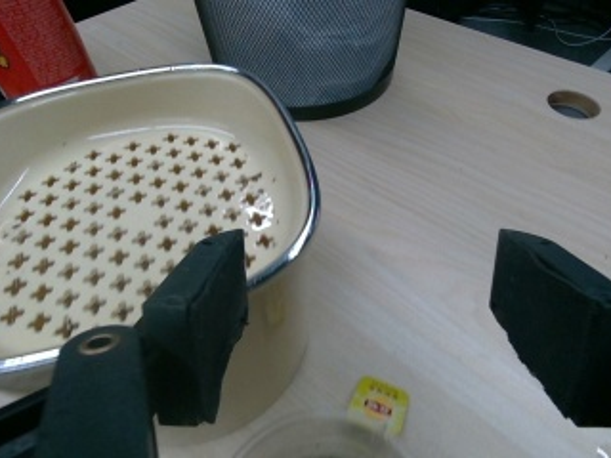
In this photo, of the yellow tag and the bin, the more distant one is the bin.
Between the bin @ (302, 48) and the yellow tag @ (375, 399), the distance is 0.271 metres.
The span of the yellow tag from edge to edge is 0.029 metres.
